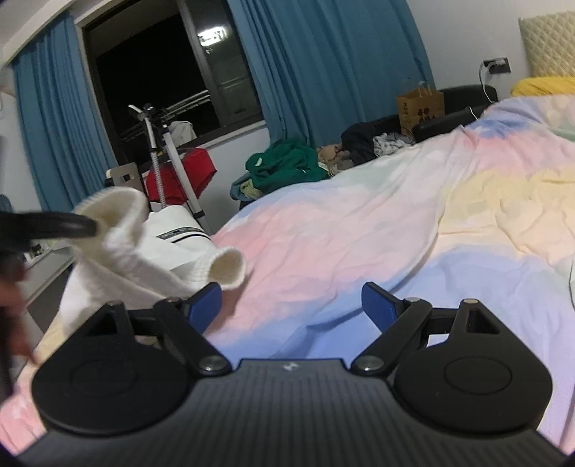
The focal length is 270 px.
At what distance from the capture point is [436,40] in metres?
1.453

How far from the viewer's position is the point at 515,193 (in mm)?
357

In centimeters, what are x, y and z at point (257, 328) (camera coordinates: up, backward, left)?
(-12.7, -30.9, 4.4)

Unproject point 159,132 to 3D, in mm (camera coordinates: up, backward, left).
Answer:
(437, -1110, 639)

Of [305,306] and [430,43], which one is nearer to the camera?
[305,306]

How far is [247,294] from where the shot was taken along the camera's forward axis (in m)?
0.387

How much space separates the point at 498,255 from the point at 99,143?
213.3 cm

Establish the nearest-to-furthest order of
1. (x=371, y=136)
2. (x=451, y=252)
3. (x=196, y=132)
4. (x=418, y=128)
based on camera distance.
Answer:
(x=451, y=252), (x=418, y=128), (x=371, y=136), (x=196, y=132)

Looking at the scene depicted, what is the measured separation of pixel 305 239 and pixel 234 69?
69.44 inches

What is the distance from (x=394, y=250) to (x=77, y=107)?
218.9 cm

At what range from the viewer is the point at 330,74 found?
1660 millimetres

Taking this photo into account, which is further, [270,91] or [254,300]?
[270,91]

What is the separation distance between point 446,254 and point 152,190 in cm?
143.9

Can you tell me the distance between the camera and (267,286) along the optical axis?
0.389m

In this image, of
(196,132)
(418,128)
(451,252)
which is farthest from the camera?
(196,132)

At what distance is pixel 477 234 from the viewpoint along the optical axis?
1.035 feet

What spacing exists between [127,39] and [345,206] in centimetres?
231.1

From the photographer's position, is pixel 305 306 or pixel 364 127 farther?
pixel 364 127

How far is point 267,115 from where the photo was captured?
168.3 centimetres

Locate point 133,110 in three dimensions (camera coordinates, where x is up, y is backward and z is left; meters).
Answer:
(0.562, -1.066, 0.789)

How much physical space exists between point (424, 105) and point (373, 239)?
5.288ft

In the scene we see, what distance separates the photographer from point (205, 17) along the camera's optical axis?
1.501 m

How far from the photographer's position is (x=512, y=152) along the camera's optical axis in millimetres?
484
